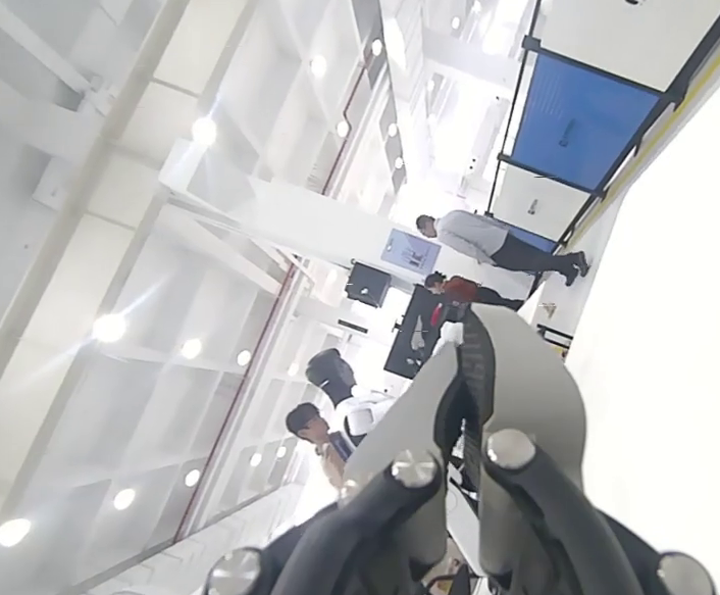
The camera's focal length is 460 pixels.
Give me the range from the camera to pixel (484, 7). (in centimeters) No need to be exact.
approx. 553 centimeters

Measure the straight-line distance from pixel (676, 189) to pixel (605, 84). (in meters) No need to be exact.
approx. 2.50 meters

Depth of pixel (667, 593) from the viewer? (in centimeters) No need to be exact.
approx. 5 centimeters

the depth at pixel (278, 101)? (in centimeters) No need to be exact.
approx. 467 centimeters

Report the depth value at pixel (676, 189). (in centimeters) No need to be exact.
approx. 52 centimeters

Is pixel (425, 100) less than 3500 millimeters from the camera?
nope

